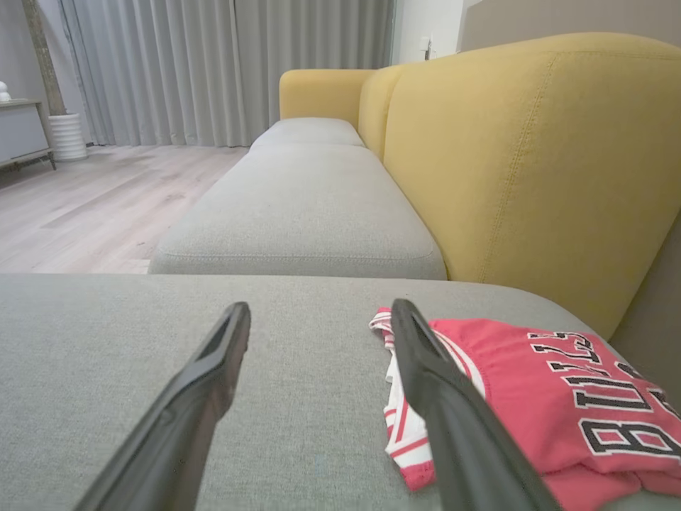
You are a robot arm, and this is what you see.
Report the point-to-point distance between pixel x=175, y=78 and pixel x=359, y=67. Answer in meters. Roughly is fine. Leave out the unit.
1.7

Check whether the distance from the camera to pixel x=281, y=56 is below 7m. Return a boolean.
true

Do you think pixel x=370, y=444 or pixel x=286, y=33 is closer to the camera?
pixel x=370, y=444

What's the length of the vector from pixel x=370, y=444 to pixel x=281, y=56, in meters? Roughly is fine. Leave out the unit.
3.7

pixel x=175, y=78 further than 5m from cam
Return a boolean.
false

Pixel x=359, y=67 vs pixel x=517, y=139: is the first one nearer the camera? Return a boolean.
false

please estimate depth for pixel x=199, y=111
Answer in meters. Roughly is fine. Leave out the unit.
3.4

Give the 3D distance separating pixel x=517, y=139 and pixel x=199, y=111. Answer in meters. Roughly is fine. Leave out the unit.
3.5

